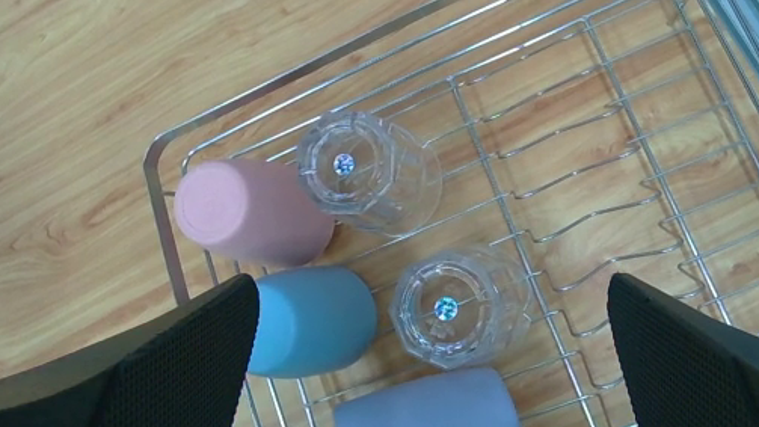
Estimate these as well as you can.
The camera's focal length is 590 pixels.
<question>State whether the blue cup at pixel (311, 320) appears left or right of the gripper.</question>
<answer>left</answer>
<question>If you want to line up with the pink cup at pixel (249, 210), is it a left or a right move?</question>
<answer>left</answer>
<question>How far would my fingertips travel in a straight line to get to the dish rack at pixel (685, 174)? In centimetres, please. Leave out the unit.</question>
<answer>33</answer>
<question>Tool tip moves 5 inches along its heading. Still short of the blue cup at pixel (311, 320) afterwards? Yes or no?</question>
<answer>No.</answer>
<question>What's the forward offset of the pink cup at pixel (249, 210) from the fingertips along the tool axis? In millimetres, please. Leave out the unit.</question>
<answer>140</answer>
